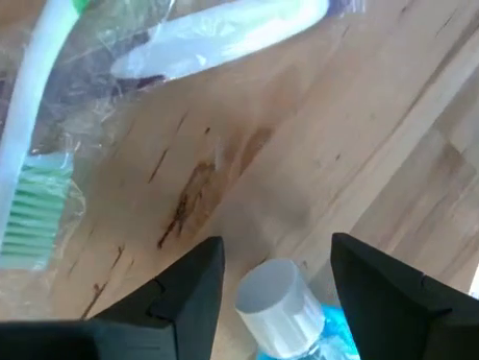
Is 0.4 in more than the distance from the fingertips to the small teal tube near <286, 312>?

No

